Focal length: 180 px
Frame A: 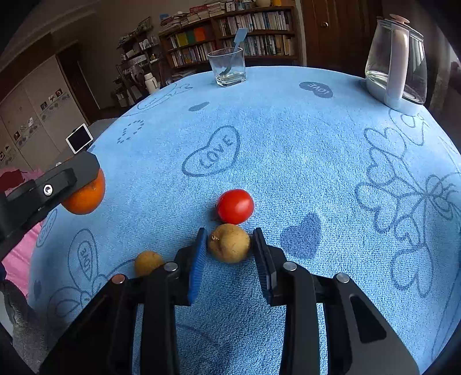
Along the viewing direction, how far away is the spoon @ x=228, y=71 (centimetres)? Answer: ~30.8 centimeters.
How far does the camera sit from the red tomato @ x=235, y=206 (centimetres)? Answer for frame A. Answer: ~12.4 centimeters.
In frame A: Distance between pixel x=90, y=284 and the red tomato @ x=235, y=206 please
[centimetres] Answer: ~16.5 centimeters.
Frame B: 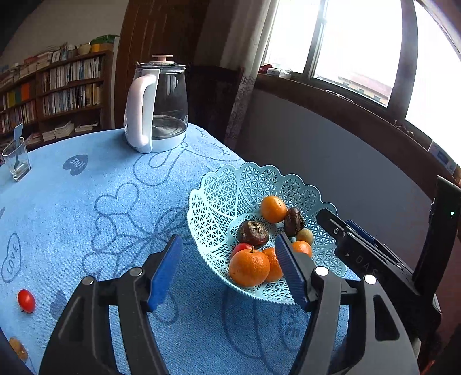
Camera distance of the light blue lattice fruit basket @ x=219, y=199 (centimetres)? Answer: ~25.3 centimeters.
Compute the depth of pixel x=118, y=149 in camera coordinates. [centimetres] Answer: ~33.4 centimeters.
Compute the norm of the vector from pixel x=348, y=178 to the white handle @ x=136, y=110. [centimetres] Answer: ~71.5 centimeters.
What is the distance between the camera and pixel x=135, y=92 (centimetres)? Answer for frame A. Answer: ~183.4 centimeters.
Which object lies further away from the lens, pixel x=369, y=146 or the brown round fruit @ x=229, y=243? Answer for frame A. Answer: Pixel x=369, y=146.
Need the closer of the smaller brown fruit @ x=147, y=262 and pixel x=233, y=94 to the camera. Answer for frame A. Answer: The smaller brown fruit @ x=147, y=262.
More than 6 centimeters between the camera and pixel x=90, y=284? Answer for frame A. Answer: Yep.
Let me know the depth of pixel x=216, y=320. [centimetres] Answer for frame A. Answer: ~9.4 centimeters.
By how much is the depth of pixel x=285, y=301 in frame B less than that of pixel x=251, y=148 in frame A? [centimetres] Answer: 6.3 centimeters.
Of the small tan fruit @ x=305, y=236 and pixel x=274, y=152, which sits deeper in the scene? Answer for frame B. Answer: Pixel x=274, y=152.
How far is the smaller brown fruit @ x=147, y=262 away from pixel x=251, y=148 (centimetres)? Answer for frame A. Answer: ~14.7 centimeters.
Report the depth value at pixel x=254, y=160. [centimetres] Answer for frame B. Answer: ~112.6 centimeters.
